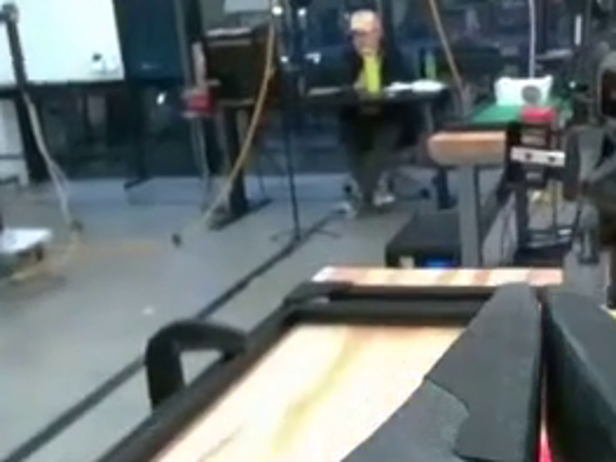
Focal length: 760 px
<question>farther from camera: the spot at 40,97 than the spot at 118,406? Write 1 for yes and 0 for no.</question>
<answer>1</answer>
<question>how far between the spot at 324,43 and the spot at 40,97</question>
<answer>1.75 metres</answer>
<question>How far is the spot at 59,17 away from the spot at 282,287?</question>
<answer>2.39 metres</answer>
